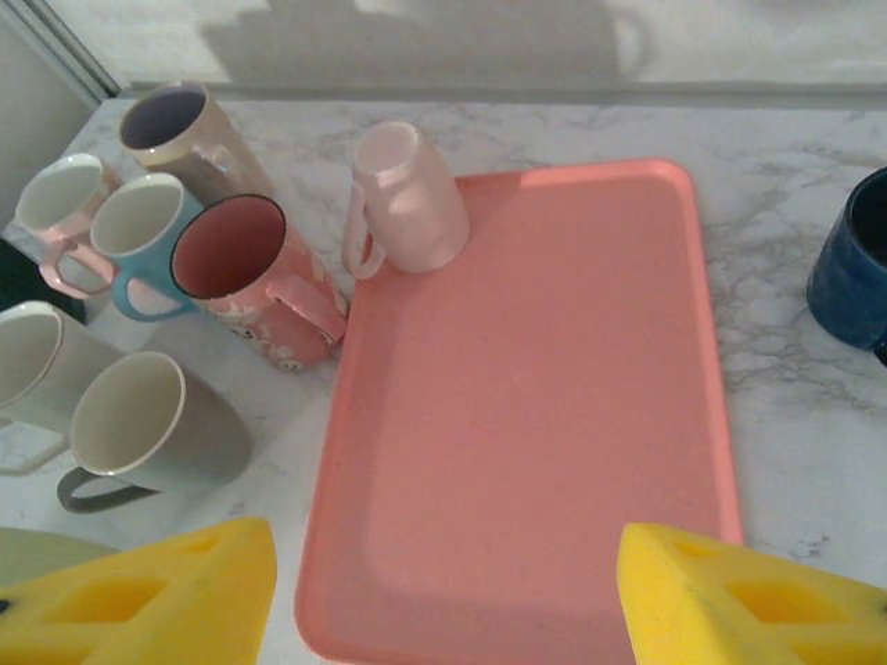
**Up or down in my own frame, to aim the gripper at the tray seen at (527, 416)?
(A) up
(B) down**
(B)

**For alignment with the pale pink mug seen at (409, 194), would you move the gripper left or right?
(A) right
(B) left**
(B)

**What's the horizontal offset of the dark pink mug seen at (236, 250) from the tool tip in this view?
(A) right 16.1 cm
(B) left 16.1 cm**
(B)

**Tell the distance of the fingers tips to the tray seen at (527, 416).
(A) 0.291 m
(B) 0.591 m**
(A)

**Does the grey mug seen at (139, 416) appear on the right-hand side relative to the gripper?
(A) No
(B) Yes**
(A)

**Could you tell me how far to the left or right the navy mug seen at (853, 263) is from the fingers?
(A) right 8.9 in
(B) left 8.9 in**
(A)

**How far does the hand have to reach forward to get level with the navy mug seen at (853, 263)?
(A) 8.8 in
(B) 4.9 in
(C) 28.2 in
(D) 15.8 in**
(A)

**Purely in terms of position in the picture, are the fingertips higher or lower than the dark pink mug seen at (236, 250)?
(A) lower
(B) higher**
(A)

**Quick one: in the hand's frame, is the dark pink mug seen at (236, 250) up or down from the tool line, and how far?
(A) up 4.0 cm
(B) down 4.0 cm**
(B)

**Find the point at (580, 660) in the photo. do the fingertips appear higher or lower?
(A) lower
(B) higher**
(B)

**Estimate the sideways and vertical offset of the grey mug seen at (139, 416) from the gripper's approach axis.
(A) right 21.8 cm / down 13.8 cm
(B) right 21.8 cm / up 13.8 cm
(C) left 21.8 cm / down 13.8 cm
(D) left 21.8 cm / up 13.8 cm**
(C)

